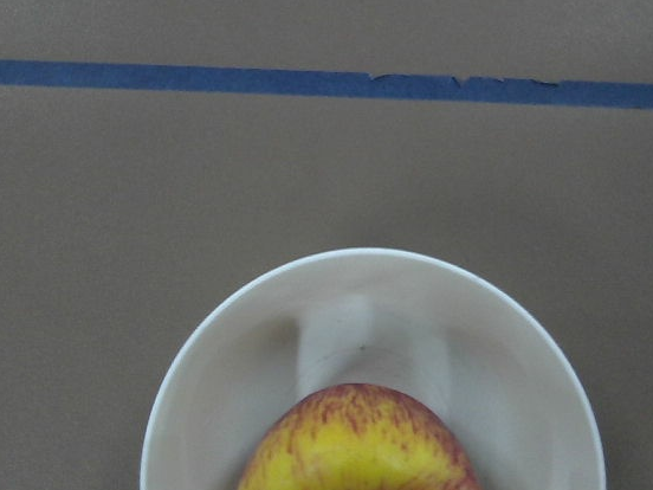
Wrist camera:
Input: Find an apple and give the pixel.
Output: (x=361, y=459)
